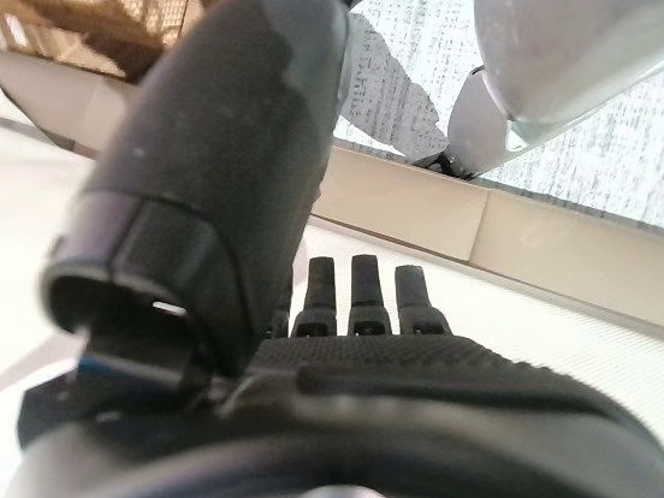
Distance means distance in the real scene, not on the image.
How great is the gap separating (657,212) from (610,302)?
10.67 inches

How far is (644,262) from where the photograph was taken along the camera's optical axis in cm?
31.8

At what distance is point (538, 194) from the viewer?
1.680ft

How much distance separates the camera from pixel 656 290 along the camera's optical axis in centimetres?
31.8

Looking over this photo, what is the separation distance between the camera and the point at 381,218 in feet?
1.127

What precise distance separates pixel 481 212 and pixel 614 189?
11.59 inches

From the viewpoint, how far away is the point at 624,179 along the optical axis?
0.494 metres

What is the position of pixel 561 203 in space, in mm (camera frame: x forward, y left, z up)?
(510, -310, 61)

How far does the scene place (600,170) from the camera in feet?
1.628

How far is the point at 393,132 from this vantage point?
54.5 cm

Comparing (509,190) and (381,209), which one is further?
(509,190)

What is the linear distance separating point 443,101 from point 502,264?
0.296 meters

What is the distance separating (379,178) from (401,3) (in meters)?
0.326

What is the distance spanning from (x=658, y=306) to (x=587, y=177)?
239 mm

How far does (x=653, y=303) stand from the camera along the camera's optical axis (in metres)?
0.319

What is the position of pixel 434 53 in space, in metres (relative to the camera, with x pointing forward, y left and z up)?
(0.514, -0.142, 0.273)

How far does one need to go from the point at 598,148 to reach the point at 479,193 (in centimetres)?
28.3

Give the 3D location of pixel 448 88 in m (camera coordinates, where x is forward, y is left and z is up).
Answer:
(0.520, -0.162, 0.226)

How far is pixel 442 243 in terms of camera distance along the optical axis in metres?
0.335
